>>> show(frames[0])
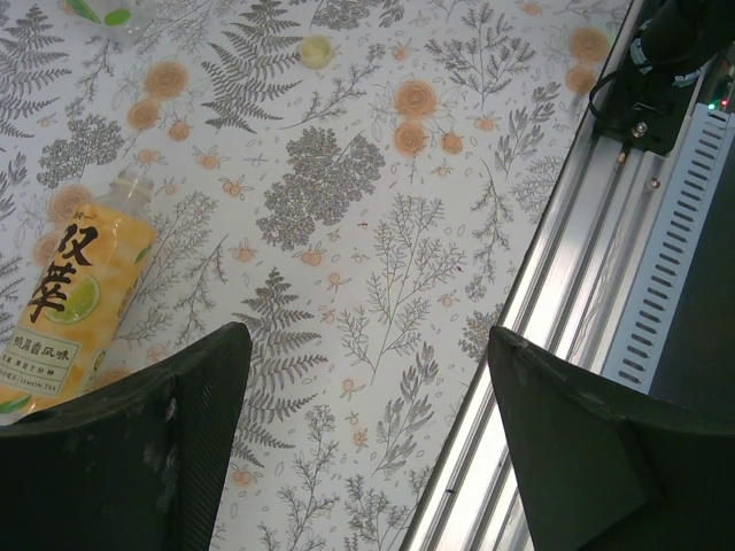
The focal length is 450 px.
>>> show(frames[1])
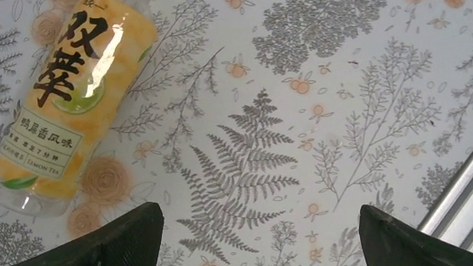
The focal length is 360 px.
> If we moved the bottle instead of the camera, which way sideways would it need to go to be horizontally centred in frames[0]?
right
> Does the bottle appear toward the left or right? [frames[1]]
left
